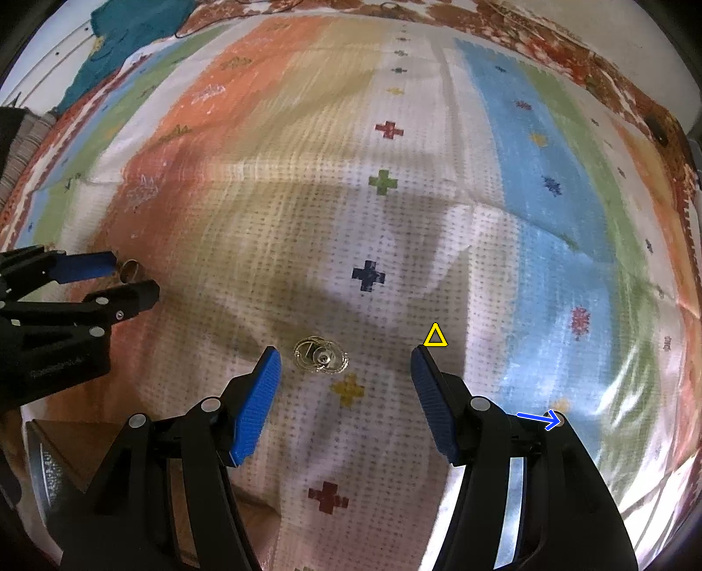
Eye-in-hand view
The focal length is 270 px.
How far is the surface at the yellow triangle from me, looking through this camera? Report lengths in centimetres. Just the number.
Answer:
12.6
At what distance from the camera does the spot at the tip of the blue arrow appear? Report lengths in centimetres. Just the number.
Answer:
5.9
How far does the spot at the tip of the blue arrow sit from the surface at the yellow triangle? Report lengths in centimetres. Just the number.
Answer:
7.4
